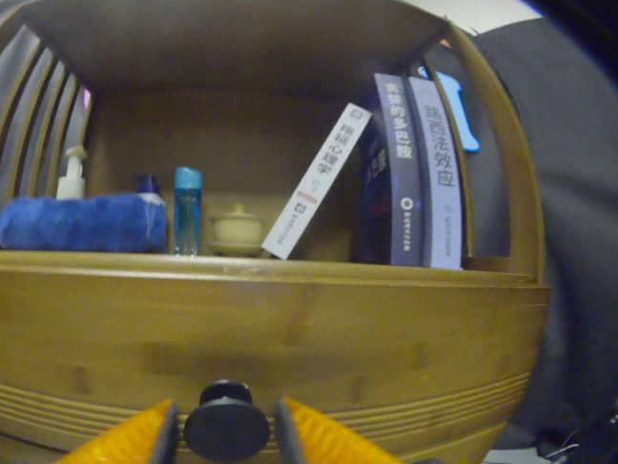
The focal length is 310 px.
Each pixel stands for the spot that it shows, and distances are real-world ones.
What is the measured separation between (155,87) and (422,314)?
1.945ft

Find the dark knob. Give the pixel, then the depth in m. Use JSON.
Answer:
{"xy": [226, 424], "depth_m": 0.103}

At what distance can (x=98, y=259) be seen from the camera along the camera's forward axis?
142mm

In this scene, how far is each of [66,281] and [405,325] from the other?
19.1 centimetres

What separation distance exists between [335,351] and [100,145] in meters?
0.54

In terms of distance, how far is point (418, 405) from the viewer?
17.2 cm

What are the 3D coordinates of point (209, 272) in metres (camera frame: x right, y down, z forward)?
(-0.049, 0.023, 0.149)

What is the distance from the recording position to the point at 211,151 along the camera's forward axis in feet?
1.68

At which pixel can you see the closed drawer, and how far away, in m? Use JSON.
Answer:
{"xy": [221, 340], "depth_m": 0.144}

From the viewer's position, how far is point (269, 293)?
0.15 meters

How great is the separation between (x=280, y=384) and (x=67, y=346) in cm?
12.2

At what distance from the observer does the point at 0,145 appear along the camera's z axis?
208mm

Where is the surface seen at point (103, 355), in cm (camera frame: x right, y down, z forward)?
(-10.5, 7.2, 12.5)

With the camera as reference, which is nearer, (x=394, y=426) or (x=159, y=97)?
(x=394, y=426)

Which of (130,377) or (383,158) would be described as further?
(383,158)

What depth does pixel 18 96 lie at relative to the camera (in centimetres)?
22.0

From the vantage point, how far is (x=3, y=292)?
0.11 meters

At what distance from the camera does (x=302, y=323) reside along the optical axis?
156 mm

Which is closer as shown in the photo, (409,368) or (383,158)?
(409,368)
